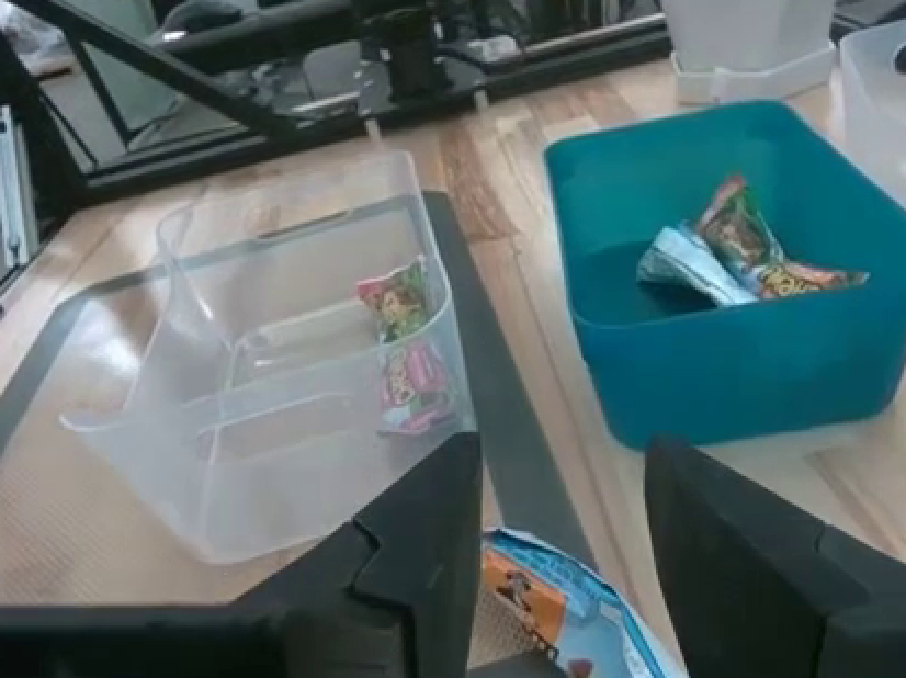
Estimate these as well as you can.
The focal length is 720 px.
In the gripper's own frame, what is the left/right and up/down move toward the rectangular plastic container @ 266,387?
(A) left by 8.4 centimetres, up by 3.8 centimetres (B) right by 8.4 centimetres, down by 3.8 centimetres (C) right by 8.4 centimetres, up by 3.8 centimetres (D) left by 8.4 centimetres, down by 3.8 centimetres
(D)
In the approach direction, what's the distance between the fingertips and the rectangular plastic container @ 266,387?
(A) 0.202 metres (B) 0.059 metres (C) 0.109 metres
(C)
